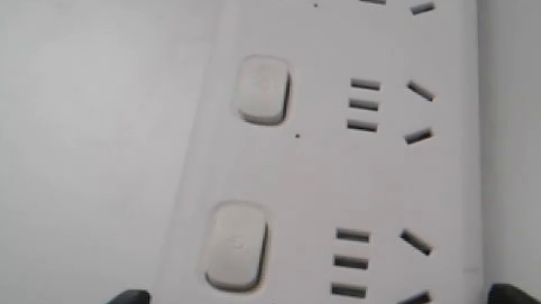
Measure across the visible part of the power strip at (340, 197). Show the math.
True size ≈ 6.9 cm
Edges: (179, 197), (479, 197)
Apparent size = 479 - 179 = 300 px
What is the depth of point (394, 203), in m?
0.12
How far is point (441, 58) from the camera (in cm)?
14.7
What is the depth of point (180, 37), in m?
0.18
